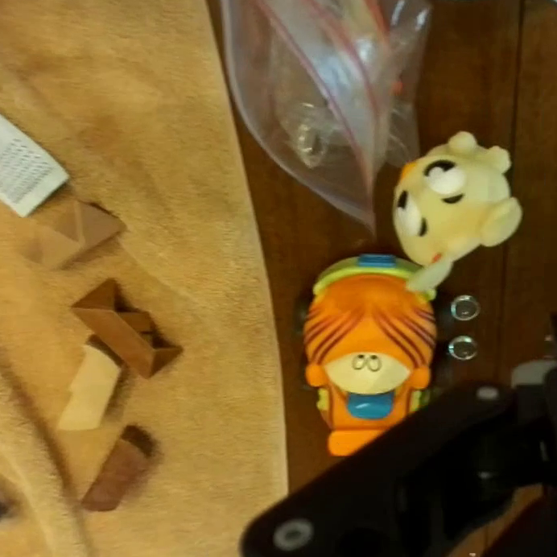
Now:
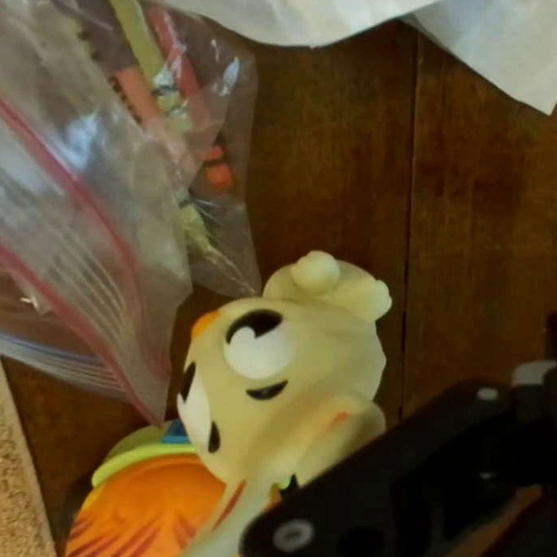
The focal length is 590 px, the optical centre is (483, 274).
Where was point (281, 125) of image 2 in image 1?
[434, 50]
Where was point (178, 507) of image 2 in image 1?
[374, 302]
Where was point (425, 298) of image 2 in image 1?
[526, 170]
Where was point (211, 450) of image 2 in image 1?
[421, 236]
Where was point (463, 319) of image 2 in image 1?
[552, 185]
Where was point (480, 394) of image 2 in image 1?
on the gripper
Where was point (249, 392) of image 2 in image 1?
[442, 203]
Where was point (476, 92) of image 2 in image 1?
out of view
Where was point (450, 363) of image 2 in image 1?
[542, 218]
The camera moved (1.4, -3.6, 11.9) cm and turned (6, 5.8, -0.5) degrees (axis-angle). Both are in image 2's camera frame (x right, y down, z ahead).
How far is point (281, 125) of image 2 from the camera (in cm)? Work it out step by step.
In image 1: (434, 50)
Lens distortion: small
With the camera's turn undone = (434, 50) rotated by (-6, -5.8, 0.5) degrees = (377, 115)
Shift in x = 377 - 281 = 96 px
Pixels from centre = 377 - 483 = -106 px
Depth = (focal length * move right - pixels from centre * move ahead) / shift = (590 * 1.4 - (-106) * 11.9) / 96 = (826 - (-1261.4)) / 96 = 2087.4 / 96 = 21.7 cm
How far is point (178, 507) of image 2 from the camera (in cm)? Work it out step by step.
In image 1: (374, 302)
Lens distortion: small
With the camera's turn undone = (374, 302) rotated by (-6, -5.8, 0.5) degrees = (309, 365)
Shift in y = 365 - 507 = -142 px
Pixels from centre = 365 - 274 = 91 px
Depth = (focal length * move down - pixels from centre * move ahead) / shift = (590 * (-3.6) - 91 * 11.9) / (-142) = (-2124 - 1082.9) / (-142) = -3206.9 / (-142) = 22.6 cm
